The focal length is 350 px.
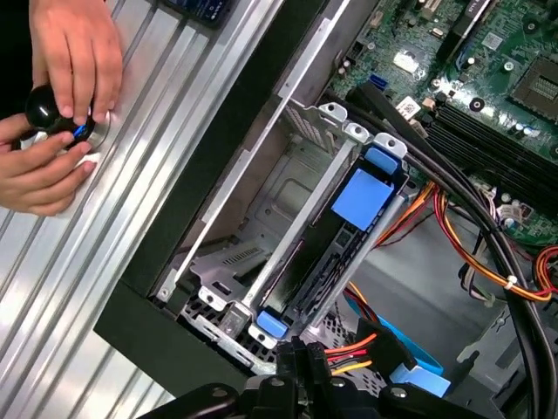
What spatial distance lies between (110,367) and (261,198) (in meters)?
0.263

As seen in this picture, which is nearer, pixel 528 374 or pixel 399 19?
pixel 528 374

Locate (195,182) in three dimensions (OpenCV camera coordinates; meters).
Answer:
(-0.043, -0.016, 0.177)

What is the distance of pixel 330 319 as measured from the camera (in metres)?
0.325

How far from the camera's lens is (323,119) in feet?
0.645

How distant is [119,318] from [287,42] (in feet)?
0.555

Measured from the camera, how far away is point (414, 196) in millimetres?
257

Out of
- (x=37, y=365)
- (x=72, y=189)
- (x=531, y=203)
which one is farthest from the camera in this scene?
(x=37, y=365)

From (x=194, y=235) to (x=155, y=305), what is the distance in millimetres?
43

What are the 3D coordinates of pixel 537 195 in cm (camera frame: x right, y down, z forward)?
(21.5, -1.5, 28.4)

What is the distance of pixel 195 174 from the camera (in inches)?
6.98

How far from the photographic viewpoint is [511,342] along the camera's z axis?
0.833ft

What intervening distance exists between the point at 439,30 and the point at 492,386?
291 millimetres

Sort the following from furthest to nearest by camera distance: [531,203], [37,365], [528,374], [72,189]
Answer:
[37,365]
[72,189]
[531,203]
[528,374]

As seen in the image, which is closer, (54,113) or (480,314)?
(480,314)

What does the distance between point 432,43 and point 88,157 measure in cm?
37.2

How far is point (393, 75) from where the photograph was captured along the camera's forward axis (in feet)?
1.003

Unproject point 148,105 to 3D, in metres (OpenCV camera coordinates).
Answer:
(-0.142, -0.118, 0.374)

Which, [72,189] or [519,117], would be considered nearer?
[519,117]

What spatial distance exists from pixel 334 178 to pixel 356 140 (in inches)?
0.89

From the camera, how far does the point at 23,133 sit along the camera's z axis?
35.9 centimetres

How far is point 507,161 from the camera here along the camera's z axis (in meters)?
0.287

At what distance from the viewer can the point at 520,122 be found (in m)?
0.288
